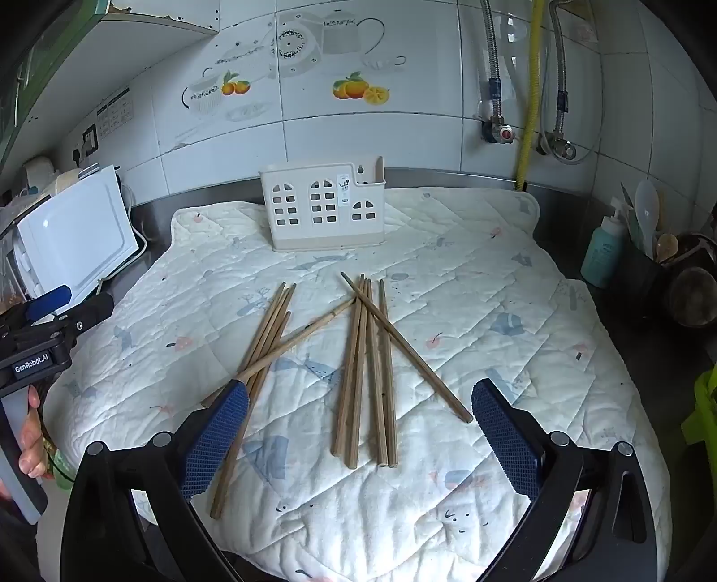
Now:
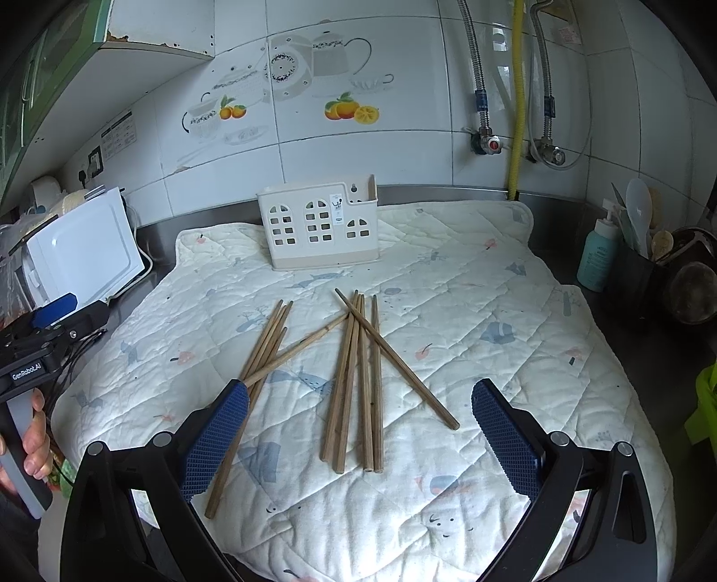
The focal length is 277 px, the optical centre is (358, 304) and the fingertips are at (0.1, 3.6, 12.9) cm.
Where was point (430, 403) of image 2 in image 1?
[442, 395]
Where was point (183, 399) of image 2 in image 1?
[182, 388]
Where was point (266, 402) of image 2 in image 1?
[271, 392]
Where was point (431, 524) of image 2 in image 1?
[447, 520]
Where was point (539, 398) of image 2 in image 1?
[549, 392]
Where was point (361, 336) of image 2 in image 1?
[370, 323]
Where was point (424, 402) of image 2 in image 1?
[436, 393]
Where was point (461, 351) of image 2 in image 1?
[471, 341]
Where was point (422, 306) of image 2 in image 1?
[430, 293]
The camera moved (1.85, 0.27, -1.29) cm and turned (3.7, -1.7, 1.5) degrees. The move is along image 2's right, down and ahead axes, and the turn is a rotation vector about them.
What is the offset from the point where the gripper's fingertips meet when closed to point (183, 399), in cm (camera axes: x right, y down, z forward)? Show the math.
Match in image 1: (182, 388)
Lens distortion: too large to triangulate
Depth ≈ 24.7 cm
Right of the camera ≈ -19.2 cm
Down from the camera ≈ 10.5 cm
From the fingertips = (right, down, depth) − fingertips = (-19.2, 10.5, 24.7) − (0.1, 3.6, 12.9) = (-19.3, 6.9, 11.8) cm
Between the fingers? no
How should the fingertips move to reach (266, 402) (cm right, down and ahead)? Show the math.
Match in image 1: (271, 392)
Lens distortion: too large to triangulate
Depth ≈ 24.6 cm
Right of the camera ≈ -8.9 cm
Down from the camera ≈ 9.5 cm
From the fingertips = (right, down, depth) − fingertips = (-8.9, 9.5, 24.6) − (0.1, 3.6, 12.9) = (-9.0, 5.9, 11.7) cm
Between the fingers? no
